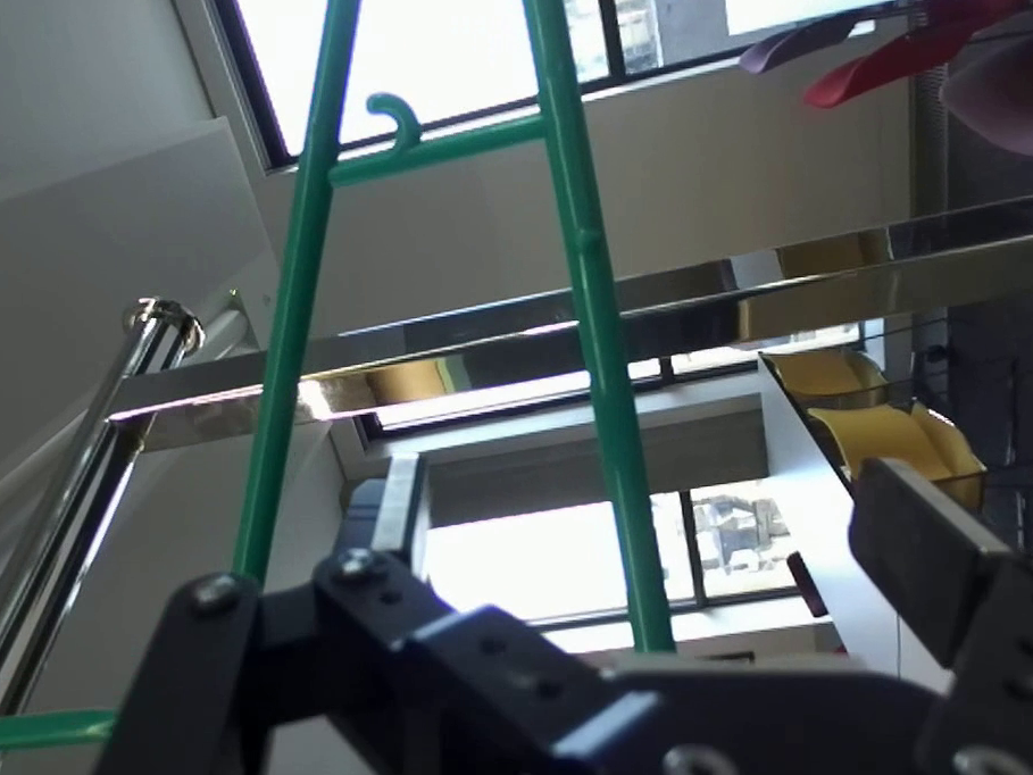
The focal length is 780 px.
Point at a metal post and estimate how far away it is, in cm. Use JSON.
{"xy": [7, 648], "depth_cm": 25.2}
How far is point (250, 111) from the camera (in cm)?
348.8
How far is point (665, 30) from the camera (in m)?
3.314
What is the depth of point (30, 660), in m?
0.255
